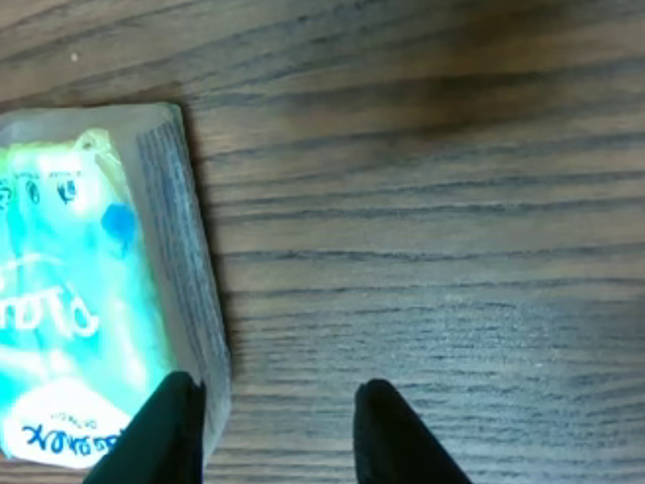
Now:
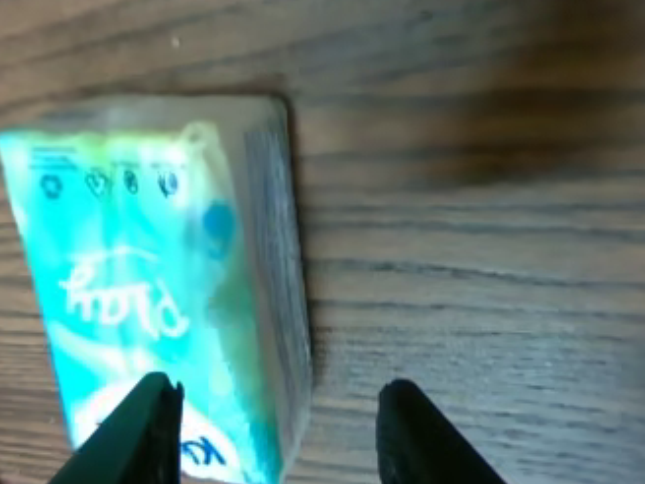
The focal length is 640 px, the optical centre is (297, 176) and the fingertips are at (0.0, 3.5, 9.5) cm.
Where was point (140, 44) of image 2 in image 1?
[41, 60]
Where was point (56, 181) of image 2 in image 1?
out of view
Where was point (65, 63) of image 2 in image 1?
out of view
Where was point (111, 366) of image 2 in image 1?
[30, 371]
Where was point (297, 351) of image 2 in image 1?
[211, 341]
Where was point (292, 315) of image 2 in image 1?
[202, 308]
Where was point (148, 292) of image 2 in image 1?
[59, 295]
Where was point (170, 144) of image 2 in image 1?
[66, 153]
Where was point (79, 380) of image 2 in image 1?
[1, 389]
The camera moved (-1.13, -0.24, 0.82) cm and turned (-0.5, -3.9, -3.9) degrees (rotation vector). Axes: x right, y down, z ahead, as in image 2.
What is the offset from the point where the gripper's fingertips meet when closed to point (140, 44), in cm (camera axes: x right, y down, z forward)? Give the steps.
Same point in image 1: (41, 60)
Lens distortion: small
Without the rotation = (41, 60) rotated by (0.5, 3.9, 3.9) degrees = (98, 42)
Parallax in x = 98 - 140 = -42 px
Pixels from centre = 98 - 297 = -199 px
Depth = (focal length * move right - pixels from centre * move ahead) / parallax = (640 * (-1.13) - (-199) * 0.82) / (-42) = (-723.2 - (-163.18)) / (-42) = -560.02 / (-42) = 13.3 cm
Right of the camera = (x - centre x) * depth / focal length = (140 - 297) * 13.3 / 640 = -3.3 cm
Down from the camera = (y - centre y) * depth / focal length = (44 - 176) * 13.3 / 640 = -2.7 cm
From the fingertips = (right, down, depth) - fingertips = (-3.3, -2.7, 13.3) - (0.0, 3.5, 9.5) = (-3.3, -6.2, 3.8) cm
Would closing now pinch that exact spot? no
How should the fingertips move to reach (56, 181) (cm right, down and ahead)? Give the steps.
Same point in image 1: out of view, so can't triangulate
Depth: about 11.3 cm
Right of the camera = (x - centre x) * depth / focal length = (56 - 297) * 11.3 / 640 = -4.3 cm
Down from the camera = (y - centre y) * depth / focal length = (181 - 176) * 11.3 / 640 = 0.1 cm
From the fingertips = (right, down, depth) - fingertips = (-4.3, 0.1, 11.3) - (0.0, 3.5, 9.5) = (-4.3, -3.4, 1.8) cm
Would closing now pinch that exact spot? no
